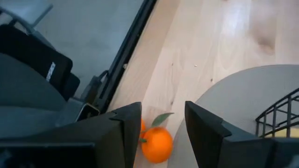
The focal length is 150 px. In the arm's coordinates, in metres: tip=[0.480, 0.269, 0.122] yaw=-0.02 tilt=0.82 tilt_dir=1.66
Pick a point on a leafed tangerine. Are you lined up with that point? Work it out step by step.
Leafed tangerine: at (156, 143)
Going straight down, the gripper lands at: (165, 128)
Error right in the image ≈ -0.012 m
Error up in the image ≈ -0.019 m
Image right, in the arm's axes = (cos(yaw), sin(yaw)) = (cos(-0.02), sin(-0.02)) = (1.000, -0.020)
Image up, in the arm's axes = (-sin(yaw), cos(yaw)) = (0.020, 1.000)
Move = error right × image right + error up × image up = -0.012 × (1.000, -0.020) + (-0.019) × (0.020, 1.000) = (-0.012, -0.019) m
Goal = tip + move = (0.480, 0.269) + (-0.012, -0.019) = (0.468, 0.250) m
Length of the move = √((-0.012)² + (-0.019)²) = 0.022 m
Lined up (within 0.02 m)? 0.022 ≥ 0.02, so no
